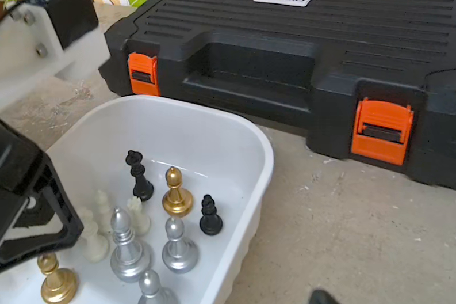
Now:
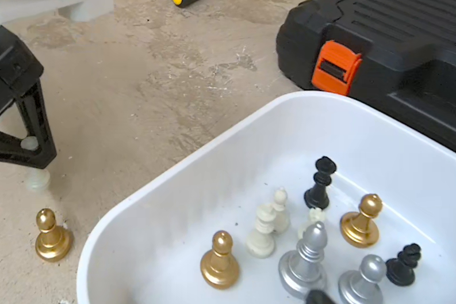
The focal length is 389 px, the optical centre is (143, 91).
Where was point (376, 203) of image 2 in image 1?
[176, 173]
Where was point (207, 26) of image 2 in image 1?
hidden
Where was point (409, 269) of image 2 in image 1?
[213, 217]
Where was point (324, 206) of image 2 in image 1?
[150, 193]
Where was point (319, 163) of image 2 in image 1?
[128, 158]
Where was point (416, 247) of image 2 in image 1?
[208, 197]
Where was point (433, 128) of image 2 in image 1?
[219, 97]
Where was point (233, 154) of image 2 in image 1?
hidden
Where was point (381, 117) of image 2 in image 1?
[168, 102]
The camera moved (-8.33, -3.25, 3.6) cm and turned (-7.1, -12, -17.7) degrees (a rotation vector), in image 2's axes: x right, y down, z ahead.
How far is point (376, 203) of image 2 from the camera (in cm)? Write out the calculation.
Match in image 1: (176, 173)
Lens distortion: small, but non-square pixels can throw off triangulation
Depth by eye ~ 26.1 cm
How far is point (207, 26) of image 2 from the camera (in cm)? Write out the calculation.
Match in image 1: hidden, so can't triangulate
Depth by eye ~ 52.5 cm
